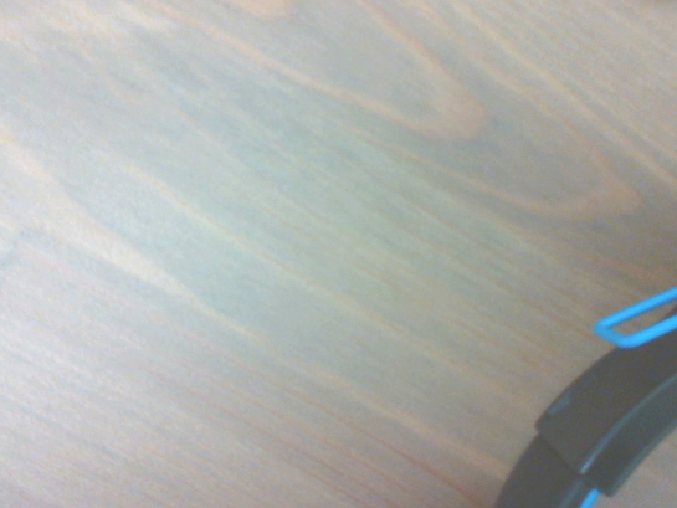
(1) Roughly how far is the spot at pixel (x=640, y=45) from the black headband at (x=626, y=417) in the actual scene?
Solution: 3.4in
(2) How far is the spot at pixel (x=652, y=292) to the spot at pixel (x=447, y=439)?
Solution: 2.1in
(3) The spot at pixel (x=342, y=471) is how far from the spot at pixel (x=32, y=6)?
Solution: 4.2in
(4) Out of the spot at pixel (x=447, y=439) and the black headband at (x=626, y=417), which one is the farther away?
Solution: The spot at pixel (x=447, y=439)
(5) What's the camera depth reading for the spot at pixel (x=32, y=6)?
Solution: 5.7in
